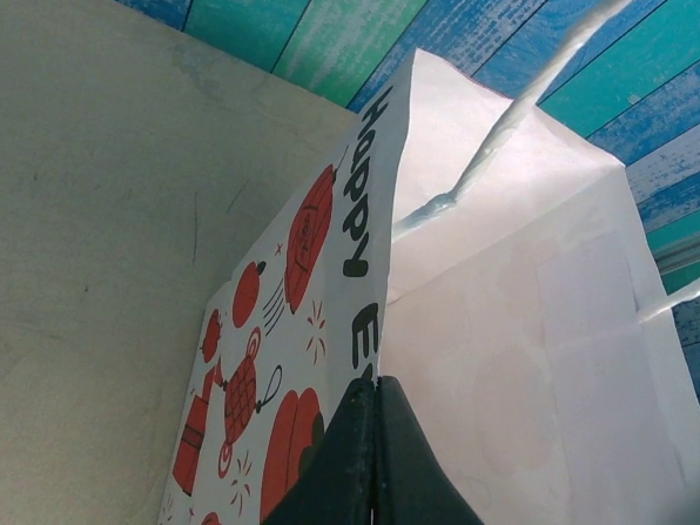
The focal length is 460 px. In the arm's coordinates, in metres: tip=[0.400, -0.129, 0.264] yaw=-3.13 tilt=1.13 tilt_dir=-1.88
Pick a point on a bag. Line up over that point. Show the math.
Bag: at (554, 404)
Spot straight below the gripper: (143, 484)
Gap right in the picture ≈ 0.120 m
Gap up in the picture ≈ 0.022 m
Picture right, in the arm's axes = (cos(yaw), sin(yaw)) = (cos(-3.13), sin(-3.13)) = (-1.000, -0.012)
Picture up, in the arm's axes = (-sin(yaw), cos(yaw)) = (0.012, -1.000)
Move = gap right × picture right + gap up × picture up = 0.120 × (-1.000, -0.012) + 0.022 × (0.012, -1.000) = (-0.120, -0.023) m
Target = tip + move = (0.400, -0.129) + (-0.120, -0.023) = (0.280, -0.152) m
Distance to move = √((-0.120)² + (-0.023)²) = 0.122 m
Lined up to begin with (within 0.02 m)? 0.122 ≥ 0.02, so no
